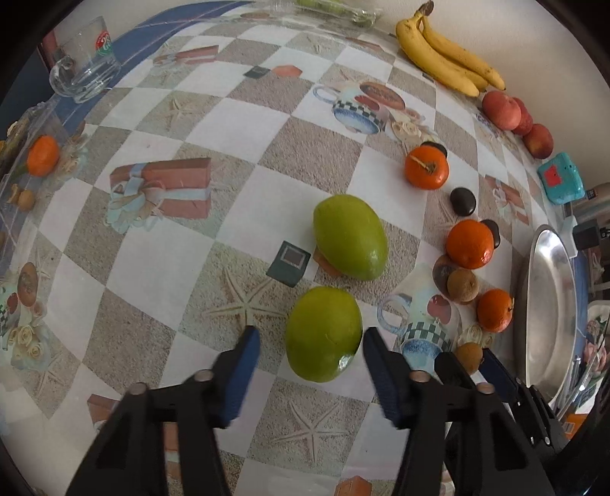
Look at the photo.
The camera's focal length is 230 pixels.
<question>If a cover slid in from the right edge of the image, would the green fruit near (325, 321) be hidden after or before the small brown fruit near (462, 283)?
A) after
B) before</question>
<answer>A</answer>
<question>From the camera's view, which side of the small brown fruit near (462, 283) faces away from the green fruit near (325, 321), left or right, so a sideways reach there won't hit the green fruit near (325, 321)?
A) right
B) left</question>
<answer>A</answer>
